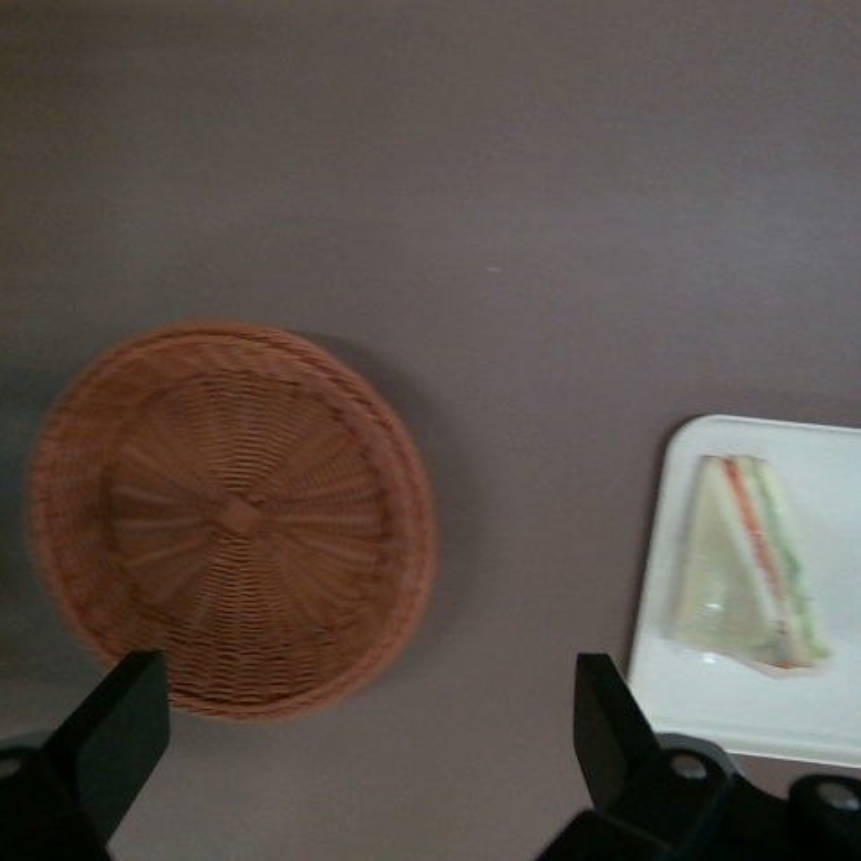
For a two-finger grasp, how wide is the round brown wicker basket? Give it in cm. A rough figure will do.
29 cm

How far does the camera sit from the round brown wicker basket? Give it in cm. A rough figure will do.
53 cm

